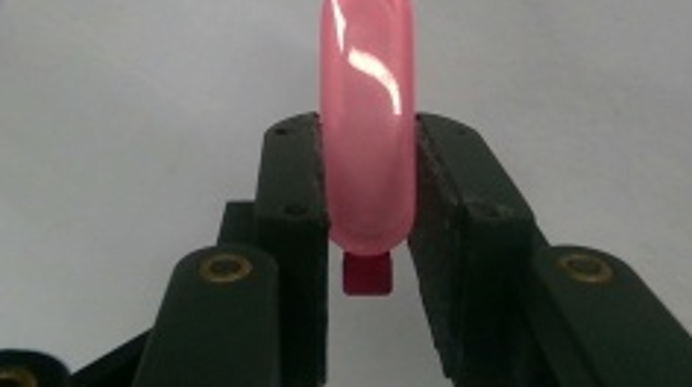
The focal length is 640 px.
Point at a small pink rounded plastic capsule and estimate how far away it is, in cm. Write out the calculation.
Location: (365, 10)
Opposite edges: (324, 131), (412, 129)
Span in pixels = √((412 - 324)² + (131 - 129)²) = 88 px
Actual span ≈ 1.2 cm
Depth = focal length × actual span / span in pixels = 640 × 1.2 / 88 = 8.7 cm
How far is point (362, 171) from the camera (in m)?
0.089
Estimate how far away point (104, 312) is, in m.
0.159
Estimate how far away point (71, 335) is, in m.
0.160
